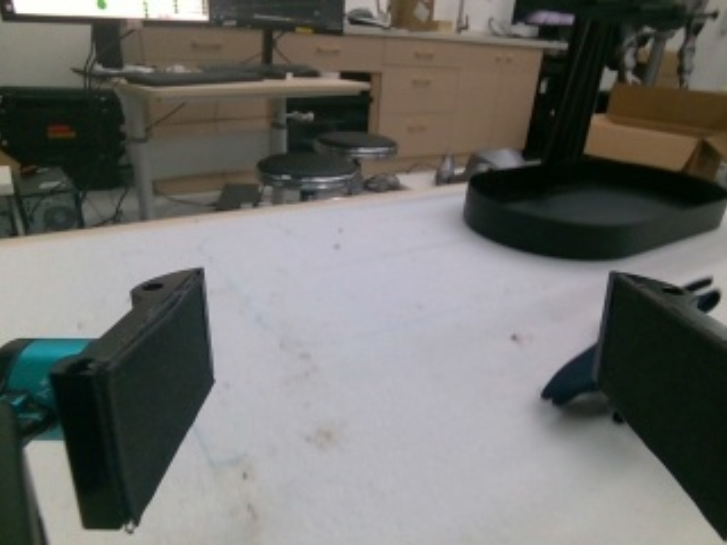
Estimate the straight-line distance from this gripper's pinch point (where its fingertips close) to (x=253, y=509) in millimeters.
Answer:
98

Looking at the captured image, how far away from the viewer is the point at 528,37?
137.91 inches

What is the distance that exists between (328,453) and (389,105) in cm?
298.4

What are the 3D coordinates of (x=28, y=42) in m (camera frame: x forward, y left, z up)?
(2.604, 1.807, 1.244)

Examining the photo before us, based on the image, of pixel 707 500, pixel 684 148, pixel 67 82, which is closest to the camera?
pixel 707 500

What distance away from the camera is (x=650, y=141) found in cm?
192.3

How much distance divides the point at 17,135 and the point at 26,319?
98.12 inches

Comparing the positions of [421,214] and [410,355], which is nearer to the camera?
[410,355]

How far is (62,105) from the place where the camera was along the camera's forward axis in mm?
2245

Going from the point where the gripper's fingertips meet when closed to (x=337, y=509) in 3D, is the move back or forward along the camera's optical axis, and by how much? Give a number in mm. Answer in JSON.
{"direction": "forward", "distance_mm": 52}

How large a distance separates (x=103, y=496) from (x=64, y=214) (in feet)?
5.34

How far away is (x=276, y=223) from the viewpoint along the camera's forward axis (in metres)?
0.41

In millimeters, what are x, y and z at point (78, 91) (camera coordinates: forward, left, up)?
(2280, 1341, 850)

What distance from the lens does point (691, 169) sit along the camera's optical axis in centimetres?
187.7

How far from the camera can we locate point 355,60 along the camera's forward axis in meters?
2.75

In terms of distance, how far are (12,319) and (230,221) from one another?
18.3 cm

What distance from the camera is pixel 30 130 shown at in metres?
2.23

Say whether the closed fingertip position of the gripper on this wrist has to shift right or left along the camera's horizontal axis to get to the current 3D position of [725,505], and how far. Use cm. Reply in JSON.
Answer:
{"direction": "right", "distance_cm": 4.1}

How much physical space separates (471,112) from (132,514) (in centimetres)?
353.5

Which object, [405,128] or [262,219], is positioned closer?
[262,219]

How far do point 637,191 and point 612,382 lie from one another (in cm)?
55.6

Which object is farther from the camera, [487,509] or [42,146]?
[42,146]

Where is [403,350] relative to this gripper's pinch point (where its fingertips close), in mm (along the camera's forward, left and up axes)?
(140, -13, -33)

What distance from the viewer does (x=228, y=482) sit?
0.17 meters

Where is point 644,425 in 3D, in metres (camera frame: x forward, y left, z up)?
(0.085, -0.048, -0.027)

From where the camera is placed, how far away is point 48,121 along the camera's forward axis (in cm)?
224.3

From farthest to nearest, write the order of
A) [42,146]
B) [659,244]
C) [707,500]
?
[42,146] → [659,244] → [707,500]
